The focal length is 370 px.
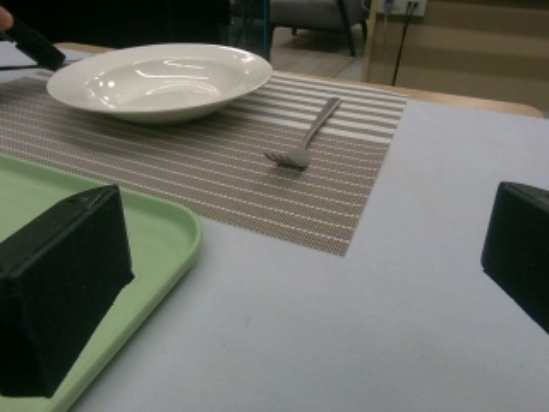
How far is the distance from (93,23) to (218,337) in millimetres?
1337

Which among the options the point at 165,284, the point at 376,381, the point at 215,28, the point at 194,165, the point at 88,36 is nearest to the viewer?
the point at 376,381

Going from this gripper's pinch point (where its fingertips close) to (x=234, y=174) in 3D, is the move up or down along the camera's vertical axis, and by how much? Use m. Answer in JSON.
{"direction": "up", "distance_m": 0.030}

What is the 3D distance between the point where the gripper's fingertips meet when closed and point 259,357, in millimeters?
78

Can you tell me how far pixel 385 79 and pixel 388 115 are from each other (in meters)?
1.258

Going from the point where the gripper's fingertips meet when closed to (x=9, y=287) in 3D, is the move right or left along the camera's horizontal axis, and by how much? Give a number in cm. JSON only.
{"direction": "left", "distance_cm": 5.0}

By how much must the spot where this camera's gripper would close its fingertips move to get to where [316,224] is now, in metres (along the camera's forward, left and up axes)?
(0.122, -0.016, -0.005)

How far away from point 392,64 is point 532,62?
481 mm

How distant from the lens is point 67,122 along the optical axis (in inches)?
13.97

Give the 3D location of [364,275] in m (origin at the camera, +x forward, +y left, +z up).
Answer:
(0.199, -0.048, -0.037)

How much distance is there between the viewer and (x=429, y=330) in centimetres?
17.1

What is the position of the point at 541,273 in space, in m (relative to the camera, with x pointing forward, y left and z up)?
(0.077, -0.056, -0.014)

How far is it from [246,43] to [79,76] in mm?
1662

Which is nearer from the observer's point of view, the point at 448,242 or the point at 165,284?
the point at 165,284

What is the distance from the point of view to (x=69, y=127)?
0.346 metres

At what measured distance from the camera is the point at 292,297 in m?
0.188

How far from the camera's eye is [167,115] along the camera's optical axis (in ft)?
1.036

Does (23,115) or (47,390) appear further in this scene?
(23,115)

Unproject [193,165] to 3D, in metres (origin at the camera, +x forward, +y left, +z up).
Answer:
(0.292, 0.063, 0.031)

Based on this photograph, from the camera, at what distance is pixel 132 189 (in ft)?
0.869

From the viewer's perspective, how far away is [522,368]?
155mm

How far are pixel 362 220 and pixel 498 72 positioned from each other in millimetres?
1436

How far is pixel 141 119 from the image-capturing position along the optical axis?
1.041 ft

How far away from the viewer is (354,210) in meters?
0.246

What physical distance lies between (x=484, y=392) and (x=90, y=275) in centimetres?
15.3

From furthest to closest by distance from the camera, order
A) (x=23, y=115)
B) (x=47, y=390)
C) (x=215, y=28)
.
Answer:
(x=215, y=28) > (x=23, y=115) > (x=47, y=390)

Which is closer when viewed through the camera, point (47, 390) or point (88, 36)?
point (47, 390)
